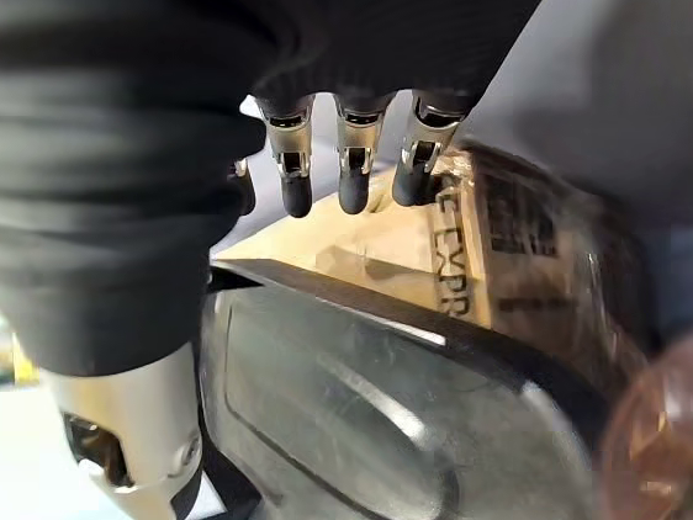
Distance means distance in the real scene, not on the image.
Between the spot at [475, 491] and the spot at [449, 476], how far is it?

0.9 cm

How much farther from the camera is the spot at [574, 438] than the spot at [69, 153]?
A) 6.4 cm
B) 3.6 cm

A) 6.4 cm

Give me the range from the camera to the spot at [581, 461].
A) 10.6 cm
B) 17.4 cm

A) 10.6 cm

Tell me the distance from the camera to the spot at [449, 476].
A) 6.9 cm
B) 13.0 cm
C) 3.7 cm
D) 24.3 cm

B) 13.0 cm

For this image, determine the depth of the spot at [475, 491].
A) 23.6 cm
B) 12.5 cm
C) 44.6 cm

B) 12.5 cm

